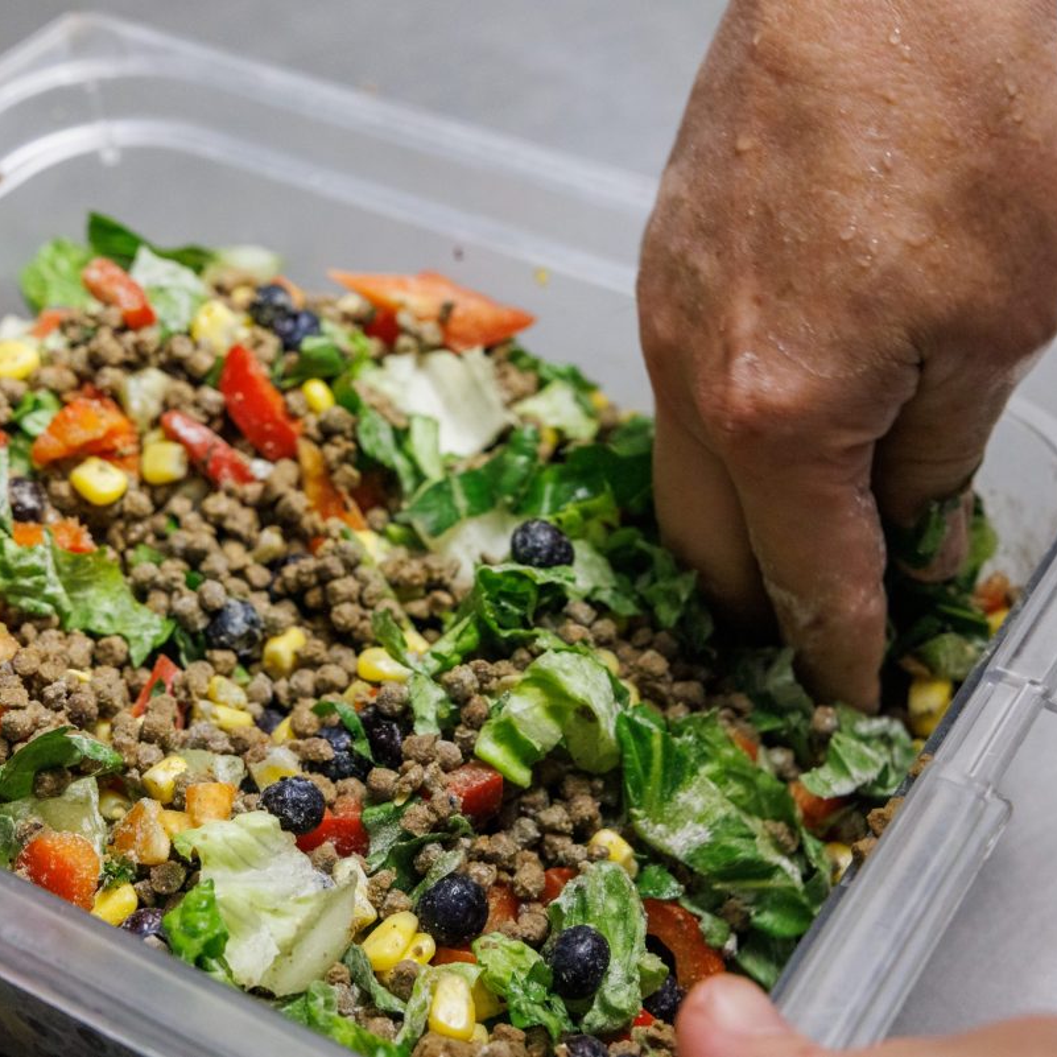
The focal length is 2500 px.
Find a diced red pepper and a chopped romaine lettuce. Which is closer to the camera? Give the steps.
Diced red pepper: at (440, 306), depth ≈ 71.8 cm
Chopped romaine lettuce: at (271, 903), depth ≈ 54.9 cm
Comparison: 54.9 < 71.8
Closer to the camera: chopped romaine lettuce
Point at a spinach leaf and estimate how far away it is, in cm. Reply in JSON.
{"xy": [34, 763], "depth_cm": 57.1}
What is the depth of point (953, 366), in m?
0.54
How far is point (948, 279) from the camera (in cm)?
52.9
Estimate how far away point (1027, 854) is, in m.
0.63
